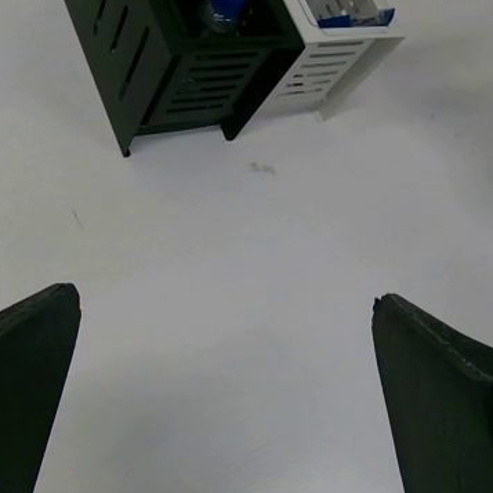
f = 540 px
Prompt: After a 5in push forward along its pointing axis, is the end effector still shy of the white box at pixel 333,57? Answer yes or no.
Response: yes

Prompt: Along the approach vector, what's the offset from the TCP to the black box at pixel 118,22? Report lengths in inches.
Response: 11.2

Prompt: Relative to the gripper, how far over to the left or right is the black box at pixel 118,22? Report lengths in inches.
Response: left: 3.4

